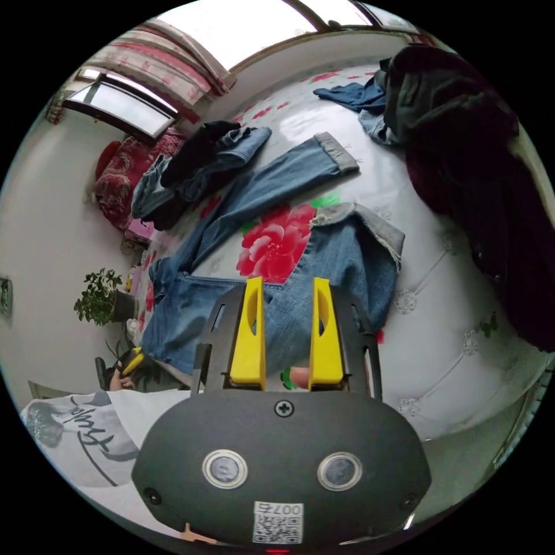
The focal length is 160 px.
depth from camera for the surface at 250,213
Measure in millimetres. Roughly is fine. Don't use digits.
Three hundred twenty millimetres.
Find the depth of the surface at 192,147. Measure in millimetres. Roughly is fine. Don't use digits.
Three hundred thirty-five millimetres.
Give the depth of the surface at 189,259 relative to the camera. Measure in millimetres. Roughly is fine. Don't use digits.
Three hundred ninety-nine millimetres.
Report the point-to-point distance between the surface at 192,147 and the surface at 250,213. Measure in millimetres. Roughly is fine. Don't use digits.
Three hundred twelve millimetres.
Tell me if the surface at 239,349 is nearer to the camera than 50 millimetres. Write 1 for yes and 0 for no.
0
